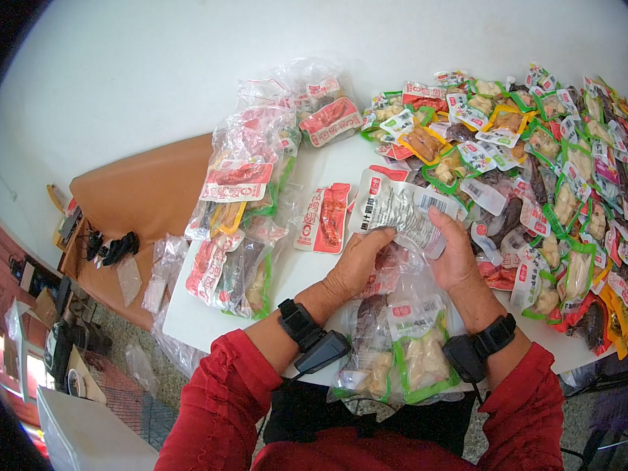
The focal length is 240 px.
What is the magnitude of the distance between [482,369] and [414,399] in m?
0.094

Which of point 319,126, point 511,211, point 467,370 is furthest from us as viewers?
point 319,126

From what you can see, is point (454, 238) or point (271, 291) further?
point (271, 291)

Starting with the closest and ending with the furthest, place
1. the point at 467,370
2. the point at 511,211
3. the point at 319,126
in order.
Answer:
the point at 467,370 → the point at 511,211 → the point at 319,126

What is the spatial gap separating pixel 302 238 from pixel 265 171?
127 millimetres

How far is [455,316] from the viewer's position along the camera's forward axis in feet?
0.933

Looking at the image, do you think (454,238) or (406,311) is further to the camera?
(406,311)

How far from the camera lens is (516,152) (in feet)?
0.979

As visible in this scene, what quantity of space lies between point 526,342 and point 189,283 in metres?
0.508

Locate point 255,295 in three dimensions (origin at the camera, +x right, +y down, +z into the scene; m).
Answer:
(-0.089, 0.091, 0.352)

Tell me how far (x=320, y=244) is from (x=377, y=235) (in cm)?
13.6

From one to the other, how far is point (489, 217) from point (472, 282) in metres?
0.141

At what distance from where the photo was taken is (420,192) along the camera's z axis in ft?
0.916

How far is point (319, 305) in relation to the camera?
27.9 cm

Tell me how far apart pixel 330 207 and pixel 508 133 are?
14.32 inches

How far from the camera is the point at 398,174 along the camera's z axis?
1.383 feet

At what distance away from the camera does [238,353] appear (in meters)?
0.252

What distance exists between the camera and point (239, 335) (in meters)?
0.275

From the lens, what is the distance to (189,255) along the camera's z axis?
1.397 feet

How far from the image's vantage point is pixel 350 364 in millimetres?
250

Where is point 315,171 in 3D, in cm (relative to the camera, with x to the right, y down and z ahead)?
(0.1, -13.0, 47.9)

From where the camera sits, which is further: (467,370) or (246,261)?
(246,261)

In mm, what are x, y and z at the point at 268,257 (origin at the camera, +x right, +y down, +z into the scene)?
(-67, 33, 353)
